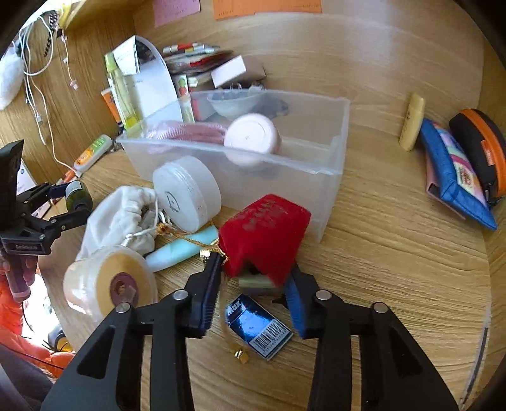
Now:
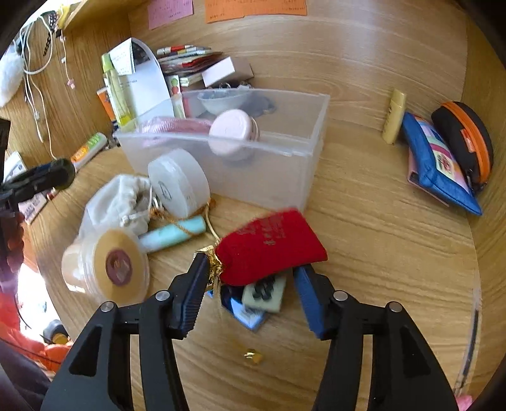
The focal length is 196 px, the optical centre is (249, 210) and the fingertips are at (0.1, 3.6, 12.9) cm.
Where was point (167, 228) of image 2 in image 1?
[176, 243]
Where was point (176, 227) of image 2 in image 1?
[185, 241]
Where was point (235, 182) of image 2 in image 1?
[250, 194]
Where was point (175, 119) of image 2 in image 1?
[183, 124]
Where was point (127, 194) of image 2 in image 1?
[130, 209]
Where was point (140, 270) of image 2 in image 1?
[147, 291]
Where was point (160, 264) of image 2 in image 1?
[169, 284]
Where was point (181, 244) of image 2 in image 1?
[191, 261]
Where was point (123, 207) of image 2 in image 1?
[127, 224]
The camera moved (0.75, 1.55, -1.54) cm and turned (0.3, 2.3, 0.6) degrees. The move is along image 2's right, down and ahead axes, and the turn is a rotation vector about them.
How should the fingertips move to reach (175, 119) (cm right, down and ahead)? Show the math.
Match in image 1: (183, 124)
Lens distortion: too large to triangulate
Depth by eye ≈ 19.1 cm
Right of the camera ≈ -8.3 cm
Down from the camera ≈ -10.2 cm
Offset = (right, down, depth) − fingertips = (-8.3, -10.2, 19.1) − (0.1, 3.6, 12.9) = (-8.4, -13.8, 6.2) cm
Between the fingers? no
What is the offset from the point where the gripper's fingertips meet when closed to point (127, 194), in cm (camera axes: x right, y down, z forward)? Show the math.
Match in image 1: (130, 209)
Lens distortion: too large to triangulate
Depth by eye ≈ 15.9 cm
Right of the camera ≈ -11.6 cm
Down from the camera ≈ -1.5 cm
Offset = (right, down, depth) − fingertips = (-11.6, -1.5, 15.9) − (0.1, 3.6, 12.9) = (-11.7, -5.1, 3.0) cm
Between the fingers? no
